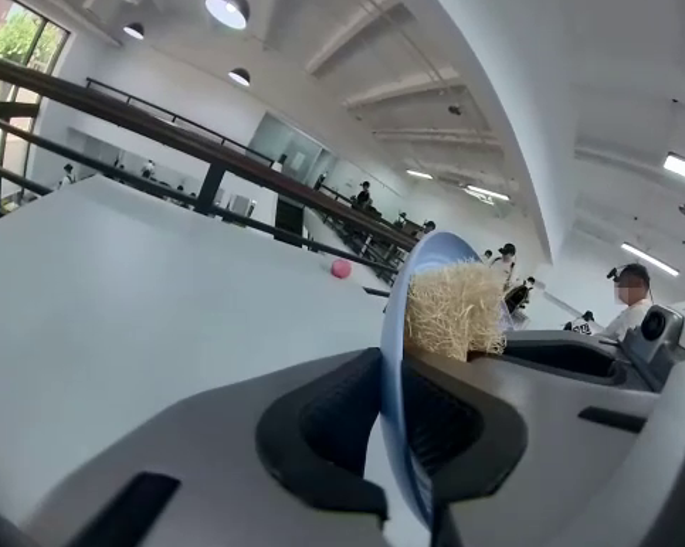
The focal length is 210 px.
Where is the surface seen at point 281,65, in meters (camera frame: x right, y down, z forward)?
(-1.894, -5.411, 4.211)

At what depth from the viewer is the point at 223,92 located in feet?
14.11

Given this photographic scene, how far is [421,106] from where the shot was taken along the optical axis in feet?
11.74

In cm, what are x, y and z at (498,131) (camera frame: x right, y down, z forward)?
(125.1, -116.3, 123.2)

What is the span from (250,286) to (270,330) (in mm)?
142

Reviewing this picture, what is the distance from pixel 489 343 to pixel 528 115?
223.4 cm

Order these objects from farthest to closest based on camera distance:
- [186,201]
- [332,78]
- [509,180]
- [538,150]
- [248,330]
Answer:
1. [332,78]
2. [509,180]
3. [538,150]
4. [186,201]
5. [248,330]

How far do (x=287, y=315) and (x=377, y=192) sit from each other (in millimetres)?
6248

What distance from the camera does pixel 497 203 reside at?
4.64 metres

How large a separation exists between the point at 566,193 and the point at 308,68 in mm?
6673

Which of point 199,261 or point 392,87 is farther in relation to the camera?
point 392,87

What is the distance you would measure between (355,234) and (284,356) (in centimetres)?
474.3

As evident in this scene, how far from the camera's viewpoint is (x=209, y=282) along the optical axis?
0.45 meters

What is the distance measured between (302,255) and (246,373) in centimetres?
57.4

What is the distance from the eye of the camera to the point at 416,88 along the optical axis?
9.820ft

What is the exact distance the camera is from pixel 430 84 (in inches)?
104.85

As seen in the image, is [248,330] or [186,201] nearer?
[248,330]

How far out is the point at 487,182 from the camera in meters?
4.34

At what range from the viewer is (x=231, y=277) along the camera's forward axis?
1.678 ft

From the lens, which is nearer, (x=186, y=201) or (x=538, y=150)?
(x=186, y=201)

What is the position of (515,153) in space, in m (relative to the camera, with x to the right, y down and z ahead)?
(1.540, -1.069, 1.361)

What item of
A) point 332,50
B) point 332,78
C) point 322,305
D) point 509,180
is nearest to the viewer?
point 322,305

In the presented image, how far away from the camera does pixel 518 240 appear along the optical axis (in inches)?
172.73
